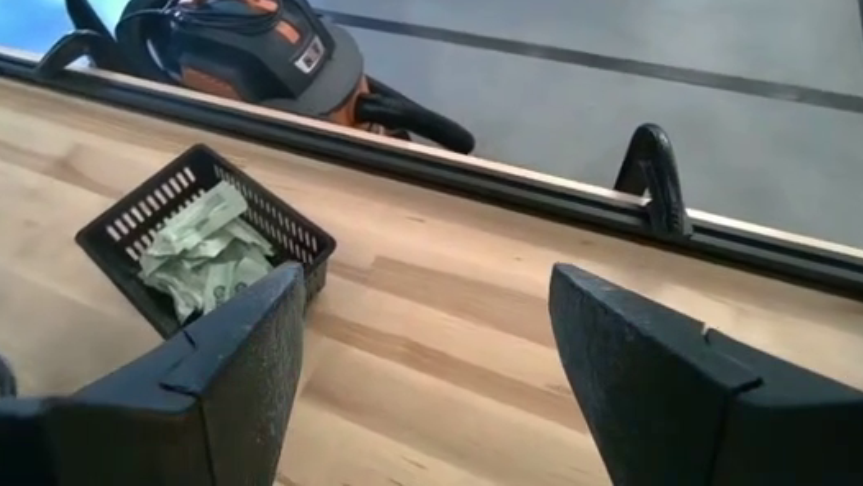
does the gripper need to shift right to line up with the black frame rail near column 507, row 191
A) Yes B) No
A)
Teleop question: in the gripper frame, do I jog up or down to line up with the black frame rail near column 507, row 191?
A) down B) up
A)
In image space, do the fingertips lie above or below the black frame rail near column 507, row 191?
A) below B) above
A)
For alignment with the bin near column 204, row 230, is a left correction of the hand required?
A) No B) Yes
B)
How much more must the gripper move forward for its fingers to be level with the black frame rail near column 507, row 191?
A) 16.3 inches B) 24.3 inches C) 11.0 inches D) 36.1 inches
C)
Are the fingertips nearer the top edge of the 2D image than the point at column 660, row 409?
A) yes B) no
A)
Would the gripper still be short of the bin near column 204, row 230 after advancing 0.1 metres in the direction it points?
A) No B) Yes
B)
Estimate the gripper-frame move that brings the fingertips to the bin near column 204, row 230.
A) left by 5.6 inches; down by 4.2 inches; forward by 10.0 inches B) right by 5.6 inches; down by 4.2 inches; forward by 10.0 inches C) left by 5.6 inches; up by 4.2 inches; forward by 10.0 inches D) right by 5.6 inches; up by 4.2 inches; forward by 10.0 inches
A)
